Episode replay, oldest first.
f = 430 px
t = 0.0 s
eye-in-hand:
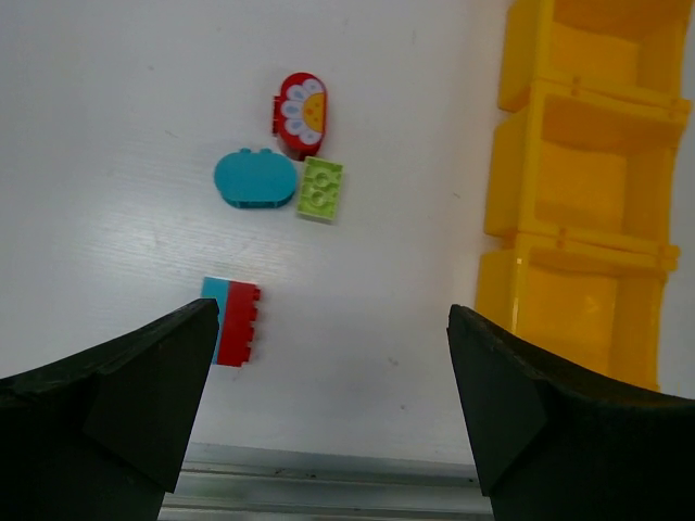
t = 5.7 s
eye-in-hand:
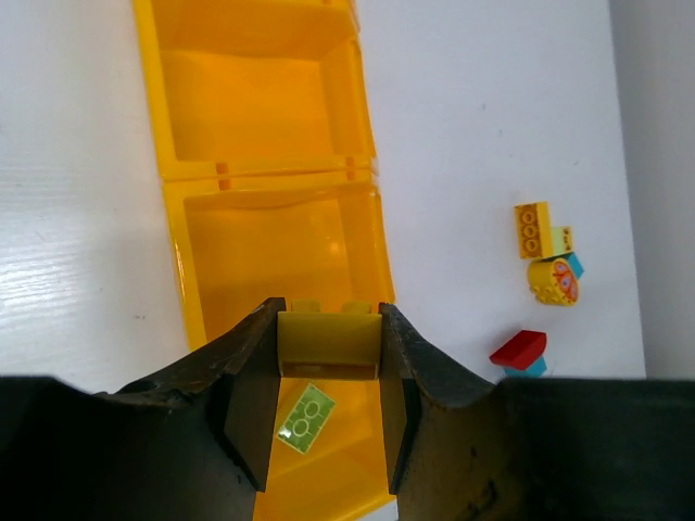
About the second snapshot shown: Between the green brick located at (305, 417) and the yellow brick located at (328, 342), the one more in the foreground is the yellow brick.
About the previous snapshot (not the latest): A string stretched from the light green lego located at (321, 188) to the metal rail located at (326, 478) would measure 24cm.
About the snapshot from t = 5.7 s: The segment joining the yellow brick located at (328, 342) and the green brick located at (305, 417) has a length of 23cm.
